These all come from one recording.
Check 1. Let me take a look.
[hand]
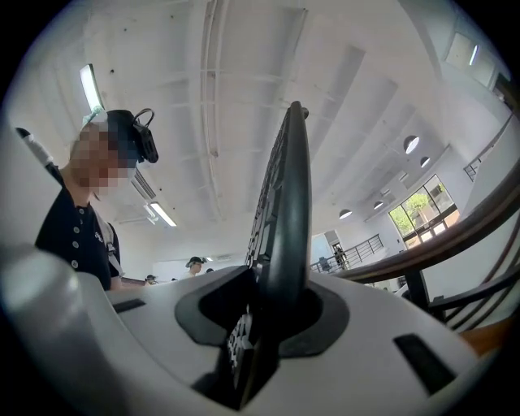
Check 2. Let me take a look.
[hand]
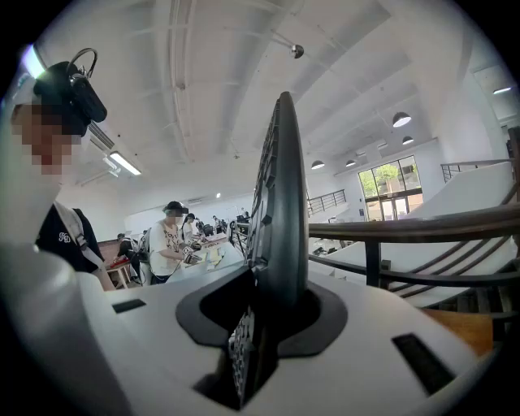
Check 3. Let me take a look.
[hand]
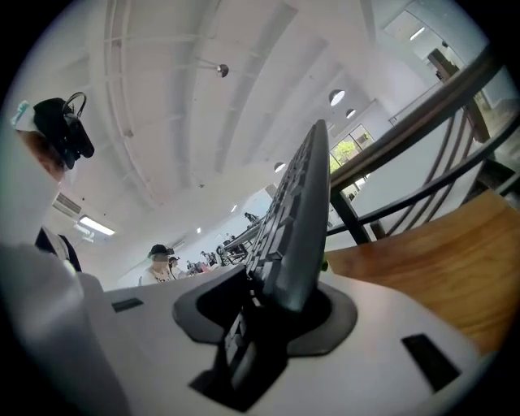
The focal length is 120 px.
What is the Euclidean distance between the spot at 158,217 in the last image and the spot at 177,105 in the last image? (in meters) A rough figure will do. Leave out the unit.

3.5

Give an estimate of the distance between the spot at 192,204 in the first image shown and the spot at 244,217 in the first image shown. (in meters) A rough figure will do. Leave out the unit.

2.0

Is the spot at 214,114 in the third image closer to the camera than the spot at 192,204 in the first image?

Yes

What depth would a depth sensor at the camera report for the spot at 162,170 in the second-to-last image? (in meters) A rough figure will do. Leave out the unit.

3.5

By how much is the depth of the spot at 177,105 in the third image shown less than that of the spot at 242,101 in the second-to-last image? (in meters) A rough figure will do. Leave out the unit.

0.6

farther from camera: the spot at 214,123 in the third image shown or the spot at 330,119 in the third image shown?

spot at 330,119 in the third image shown

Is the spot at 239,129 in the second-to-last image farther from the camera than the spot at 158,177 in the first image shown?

Yes

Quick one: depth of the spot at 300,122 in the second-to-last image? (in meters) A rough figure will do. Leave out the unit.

3.2

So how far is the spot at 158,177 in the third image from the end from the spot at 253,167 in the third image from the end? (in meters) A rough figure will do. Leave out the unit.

2.3

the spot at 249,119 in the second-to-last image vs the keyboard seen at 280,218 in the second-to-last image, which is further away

spot at 249,119 in the second-to-last image

